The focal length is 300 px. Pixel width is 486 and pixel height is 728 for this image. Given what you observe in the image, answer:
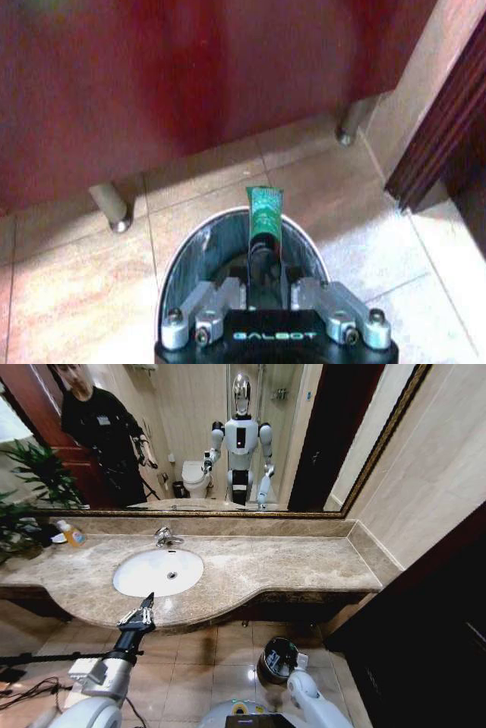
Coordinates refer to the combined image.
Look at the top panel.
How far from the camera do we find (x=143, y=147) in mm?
488

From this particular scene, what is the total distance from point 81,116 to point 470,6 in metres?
0.572

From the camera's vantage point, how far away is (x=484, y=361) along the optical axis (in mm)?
576

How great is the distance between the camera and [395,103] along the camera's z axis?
61.9 cm

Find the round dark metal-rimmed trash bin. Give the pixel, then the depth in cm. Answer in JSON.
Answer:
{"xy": [182, 260], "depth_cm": 42.1}

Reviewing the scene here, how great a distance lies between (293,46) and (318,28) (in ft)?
0.134

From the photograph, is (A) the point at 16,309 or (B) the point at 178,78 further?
(A) the point at 16,309

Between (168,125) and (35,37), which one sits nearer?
(35,37)

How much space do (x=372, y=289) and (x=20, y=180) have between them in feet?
2.135

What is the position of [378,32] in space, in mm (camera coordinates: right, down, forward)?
(221, -183, 485)

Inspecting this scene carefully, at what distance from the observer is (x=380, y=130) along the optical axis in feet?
2.235

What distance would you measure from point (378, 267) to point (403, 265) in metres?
0.055

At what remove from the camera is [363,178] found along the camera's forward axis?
0.730 meters

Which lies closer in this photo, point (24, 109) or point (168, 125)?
point (24, 109)

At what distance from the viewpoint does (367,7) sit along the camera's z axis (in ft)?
1.450

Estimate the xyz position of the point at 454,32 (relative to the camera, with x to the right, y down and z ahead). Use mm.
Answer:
(338, -179, 470)

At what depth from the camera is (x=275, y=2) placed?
0.385m

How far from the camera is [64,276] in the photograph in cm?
66.5
